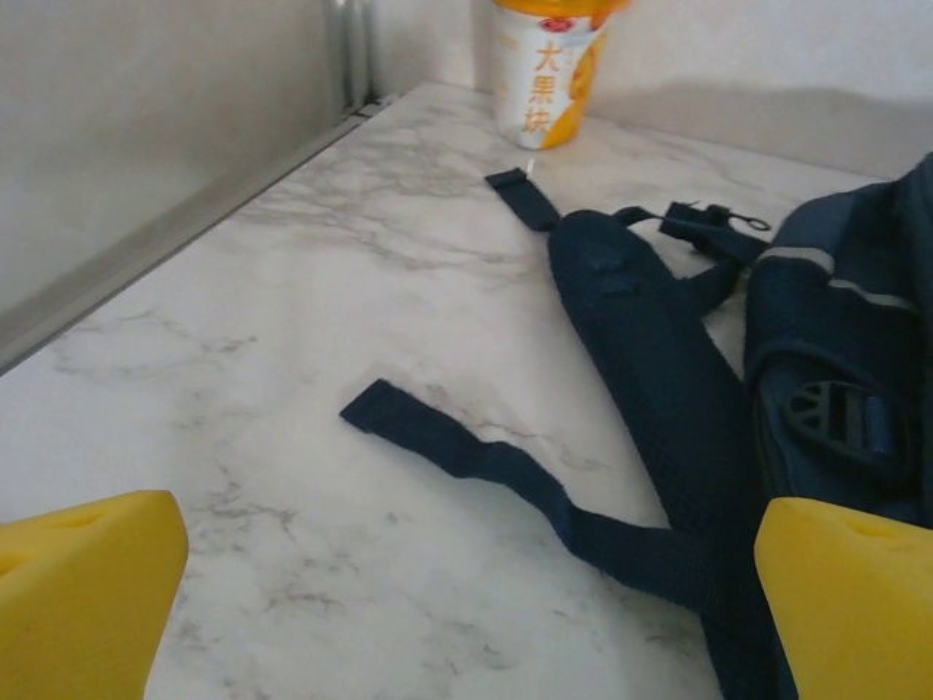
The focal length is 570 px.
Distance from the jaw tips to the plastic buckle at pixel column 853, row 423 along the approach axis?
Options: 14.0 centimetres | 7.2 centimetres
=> 7.2 centimetres
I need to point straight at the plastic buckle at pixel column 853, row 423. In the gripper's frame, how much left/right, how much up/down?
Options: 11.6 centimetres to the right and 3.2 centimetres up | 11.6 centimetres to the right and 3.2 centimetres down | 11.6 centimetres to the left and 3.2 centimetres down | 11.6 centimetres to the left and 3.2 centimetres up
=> 11.6 centimetres to the right and 3.2 centimetres down
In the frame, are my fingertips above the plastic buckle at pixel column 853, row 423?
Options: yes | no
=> no
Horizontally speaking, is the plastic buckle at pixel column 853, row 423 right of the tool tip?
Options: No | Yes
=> Yes
